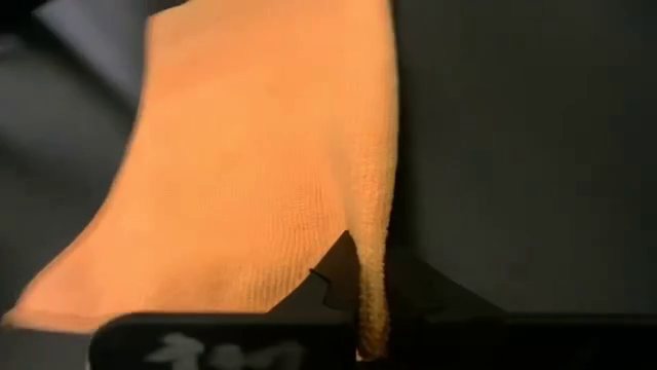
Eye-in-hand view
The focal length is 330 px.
**Question:** Is point (207,211) less than 90 mm away from where the picture was taken? Answer yes or no.
**Answer:** No

**Question:** Which is the more faraway one, point (221,73) or point (280,253)?
**Answer:** Comparing point (221,73) with point (280,253), the object at greater depth is point (221,73).

**Question:** Which one is more distant from the lens: point (267,21) or point (357,39)?
**Answer:** In terms of distance to the camera, between point (267,21) and point (357,39) the larger belongs to point (267,21).

**Question:** For this image, determine the depth of point (9,276).
**Answer:** The depth of point (9,276) is 189 mm.

**Question:** Is point (115,223) less than 90 mm away from where the picture was taken? Answer yes or no.
**Answer:** No

**Question:** what's the real distance point (207,211) to point (221,73)
**Answer:** The real-world distance between point (207,211) and point (221,73) is approximately 84 mm.

